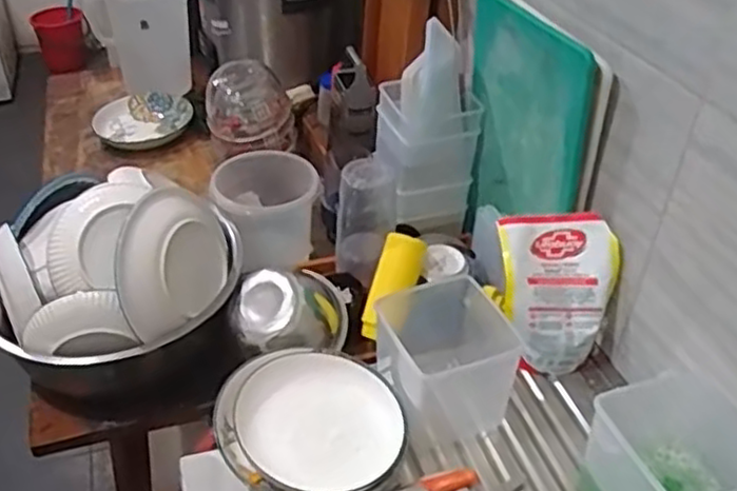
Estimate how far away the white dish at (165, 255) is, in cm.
97.5
